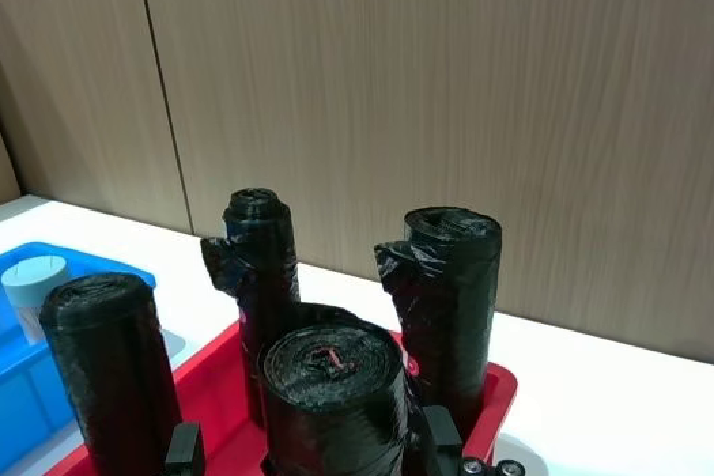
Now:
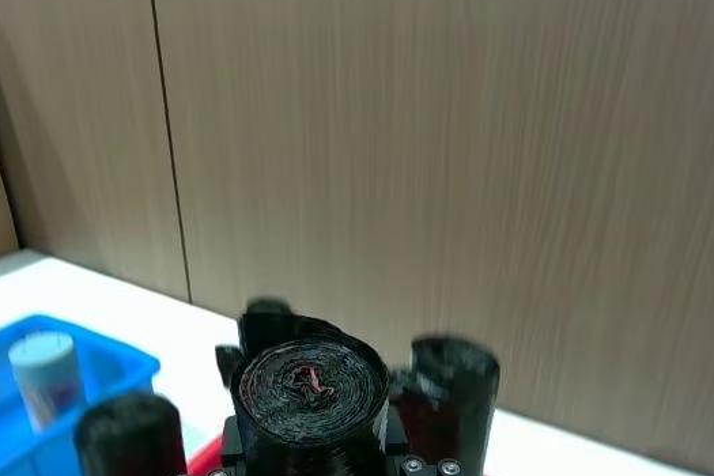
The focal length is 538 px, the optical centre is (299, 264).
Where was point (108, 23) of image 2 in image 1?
out of view
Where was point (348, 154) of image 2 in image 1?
[343, 52]
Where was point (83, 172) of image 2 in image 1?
[75, 106]
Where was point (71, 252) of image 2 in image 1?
[73, 195]
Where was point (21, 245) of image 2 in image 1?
[22, 192]
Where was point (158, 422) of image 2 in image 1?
[128, 297]
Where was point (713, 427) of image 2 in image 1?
out of view
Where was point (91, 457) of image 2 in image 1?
[60, 335]
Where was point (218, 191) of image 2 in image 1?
[211, 110]
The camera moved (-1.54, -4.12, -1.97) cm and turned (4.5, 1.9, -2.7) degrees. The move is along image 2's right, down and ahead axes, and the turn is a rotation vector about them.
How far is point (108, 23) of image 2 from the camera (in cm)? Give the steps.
In image 1: out of view, so can't triangulate
Depth by eye ≈ 60.1 cm
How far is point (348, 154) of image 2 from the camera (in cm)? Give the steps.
In image 1: (343, 52)
Lens distortion: small
With the camera's turn undone = (343, 52) rotated by (-4.5, -1.9, 2.7) degrees = (333, 102)
Shift in y = 102 - 154 = -52 px
Pixels from centre = 102 - 264 = -162 px
Depth = (focal length · move down - pixels from centre · move ahead) / shift = (538 · (-4.12) - (-162) · (-1.97)) / (-52) = (-2216.56 - 319.14) / (-52) = -2535.7 / (-52) = 48.8 cm
